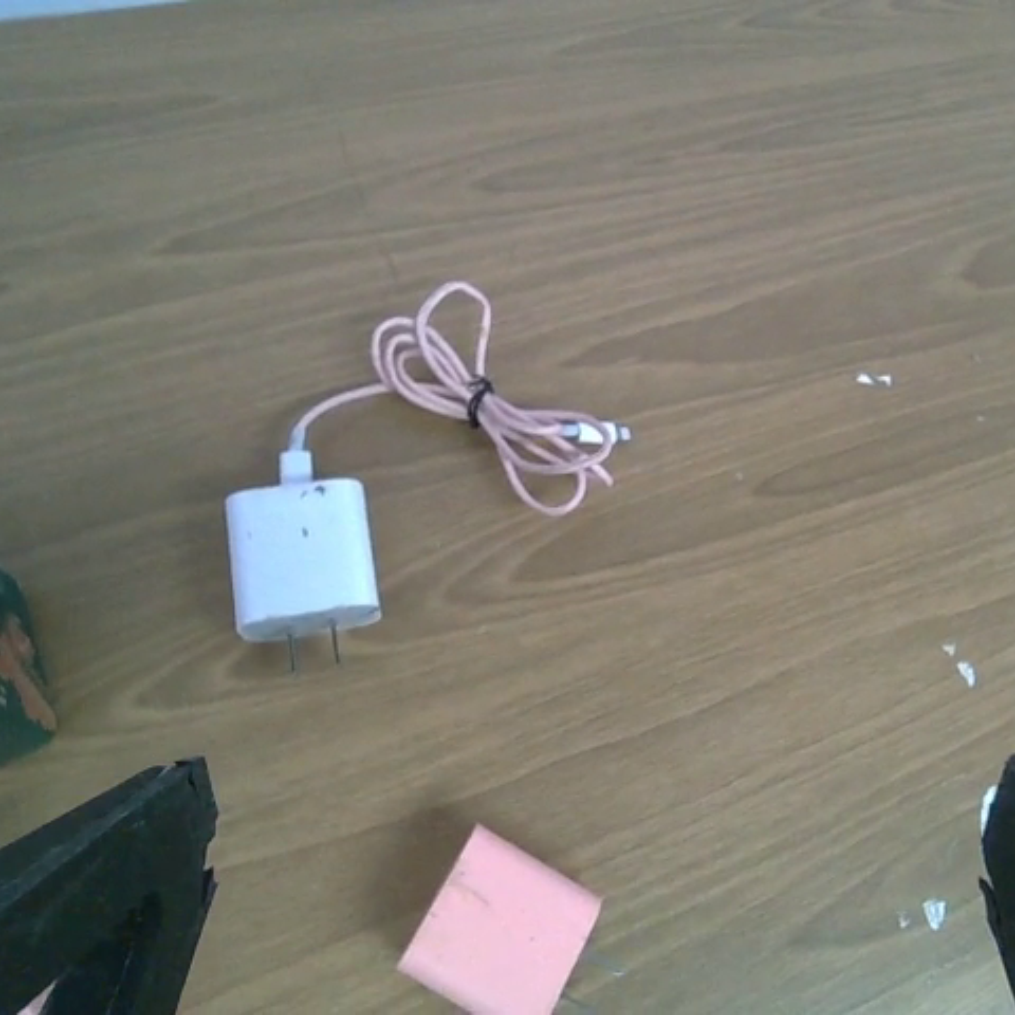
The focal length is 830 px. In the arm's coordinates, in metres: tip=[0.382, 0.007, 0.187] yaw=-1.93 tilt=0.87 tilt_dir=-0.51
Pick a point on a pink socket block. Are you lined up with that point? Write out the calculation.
Pink socket block: pixel (504, 931)
Going straight down, the gripper lands at: (503, 849)
Offset right in the image ≈ 0.001 m
Offset up in the image ≈ -0.020 m
Image right, in the arm's axes = (cos(yaw), sin(yaw)) = (cos(-1.93), sin(-1.93)) = (-0.352, -0.936)
Image up, in the arm's axes = (-sin(yaw), cos(yaw)) = (0.936, -0.352)
Move = offset right × image right + offset up × image up = 0.001 × (-0.352, -0.936) + (-0.020) × (0.936, -0.352) = (-0.019, 0.006) m
New position = tip + move = (0.382, 0.007) + (-0.019, 0.006) = (0.363, 0.013) m
Length of the move = √((-0.019)² + 0.006²) = 0.01992 m
Lined up (within 0.02 m)? 0.01992 < 0.02, so yes
